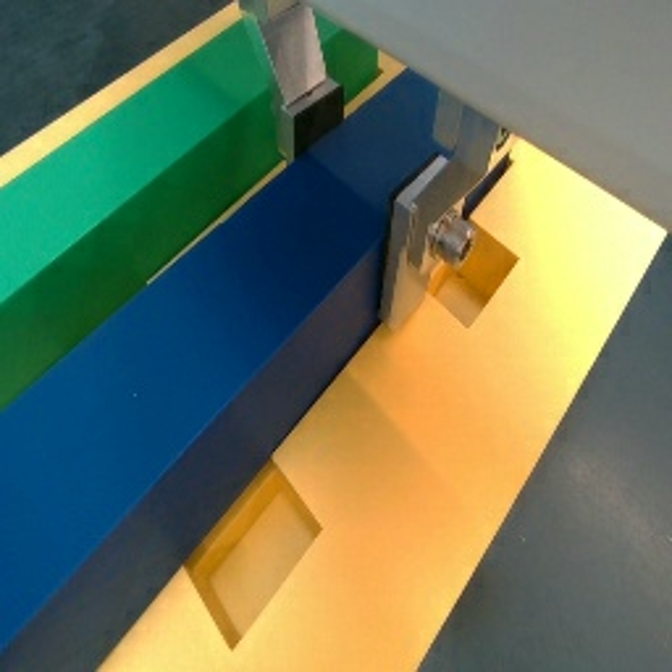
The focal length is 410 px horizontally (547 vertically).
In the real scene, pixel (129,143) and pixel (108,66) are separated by 7 inches, point to point.
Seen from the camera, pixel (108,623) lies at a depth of 4 inches.
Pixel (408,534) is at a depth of 4 inches.
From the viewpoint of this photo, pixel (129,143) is 6 inches away.
